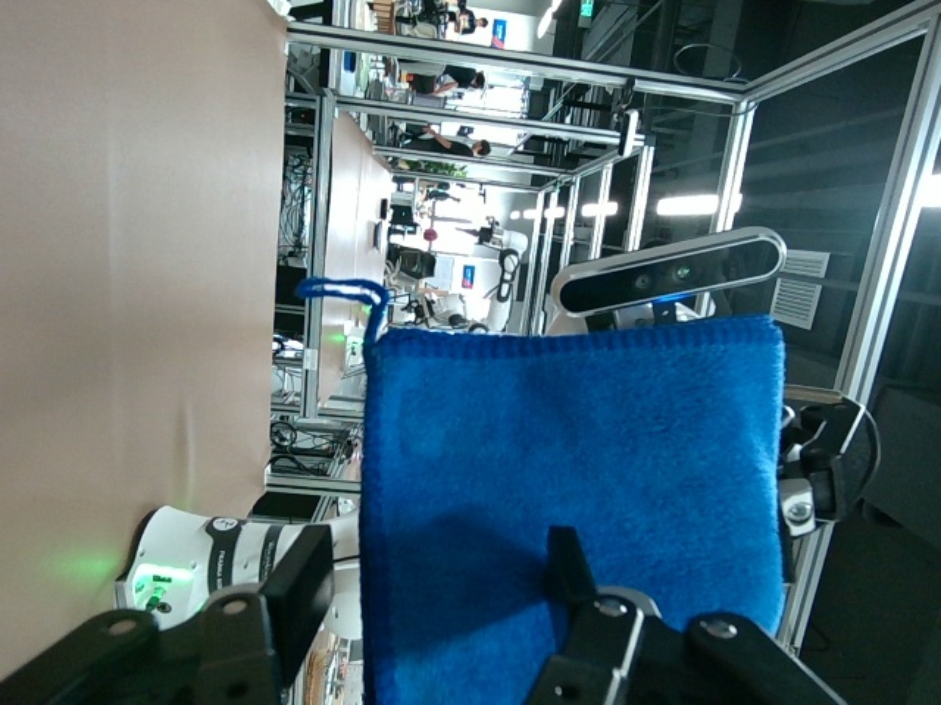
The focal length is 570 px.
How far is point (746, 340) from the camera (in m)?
0.168
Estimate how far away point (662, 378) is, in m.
0.163
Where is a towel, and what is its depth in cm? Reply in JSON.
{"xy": [628, 436], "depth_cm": 16.0}
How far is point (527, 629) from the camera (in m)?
0.152
